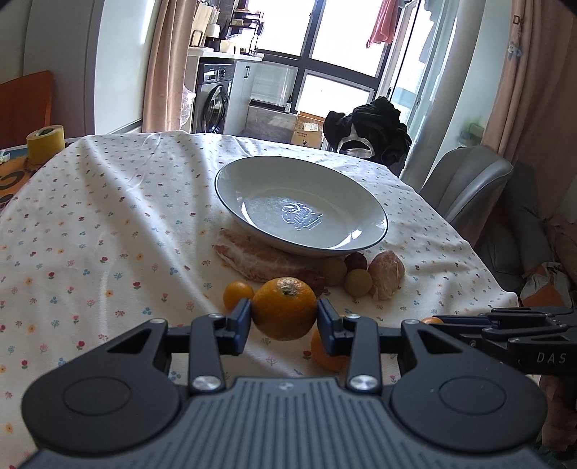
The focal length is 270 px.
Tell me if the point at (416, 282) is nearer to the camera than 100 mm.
no
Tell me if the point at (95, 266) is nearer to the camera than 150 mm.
no
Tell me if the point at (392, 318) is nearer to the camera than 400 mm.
yes
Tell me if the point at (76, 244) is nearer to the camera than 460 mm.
yes
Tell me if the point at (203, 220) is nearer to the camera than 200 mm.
no
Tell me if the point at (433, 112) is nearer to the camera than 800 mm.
no
